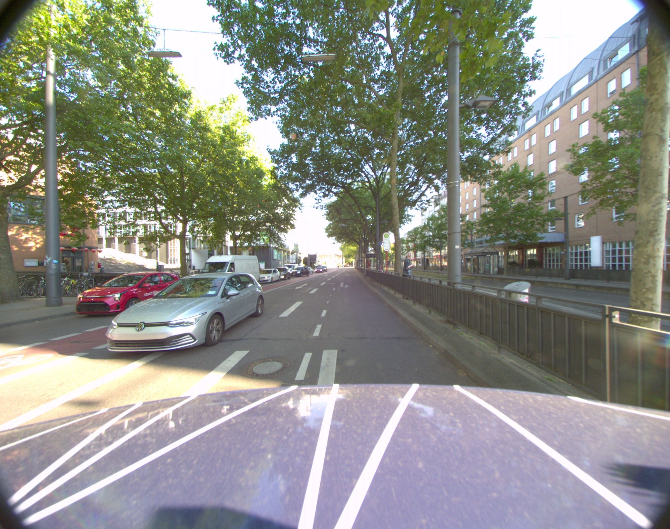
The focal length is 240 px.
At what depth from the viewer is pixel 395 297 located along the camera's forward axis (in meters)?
10.4

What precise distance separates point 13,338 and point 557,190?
1912 inches

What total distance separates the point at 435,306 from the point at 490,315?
2.26m

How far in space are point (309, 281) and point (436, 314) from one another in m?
19.2

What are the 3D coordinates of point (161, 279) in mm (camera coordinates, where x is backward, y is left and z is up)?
(-10045, 7467, -515)

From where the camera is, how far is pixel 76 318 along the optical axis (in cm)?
768

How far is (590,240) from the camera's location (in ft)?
91.6

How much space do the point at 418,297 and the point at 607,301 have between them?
9582 millimetres

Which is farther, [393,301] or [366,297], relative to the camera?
[366,297]

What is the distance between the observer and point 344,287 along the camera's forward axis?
57.4ft

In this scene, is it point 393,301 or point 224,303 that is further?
point 393,301

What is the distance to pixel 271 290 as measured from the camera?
16550mm

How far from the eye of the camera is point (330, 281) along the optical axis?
23846 millimetres

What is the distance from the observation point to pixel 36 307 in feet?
32.5

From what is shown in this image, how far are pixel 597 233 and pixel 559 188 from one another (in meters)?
8.29

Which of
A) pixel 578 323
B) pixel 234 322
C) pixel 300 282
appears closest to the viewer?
pixel 578 323

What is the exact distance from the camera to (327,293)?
14.2m

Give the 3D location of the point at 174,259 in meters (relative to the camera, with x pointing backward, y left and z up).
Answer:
(-61.86, 42.50, 2.11)

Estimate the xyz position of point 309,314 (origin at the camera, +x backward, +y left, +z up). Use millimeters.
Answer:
(-8091, 914, -1631)

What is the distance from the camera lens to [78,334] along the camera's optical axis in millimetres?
6385

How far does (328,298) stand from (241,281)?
5.91 m

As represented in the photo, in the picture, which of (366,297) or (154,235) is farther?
(154,235)

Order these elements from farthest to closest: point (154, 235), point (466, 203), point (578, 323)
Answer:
point (466, 203)
point (154, 235)
point (578, 323)
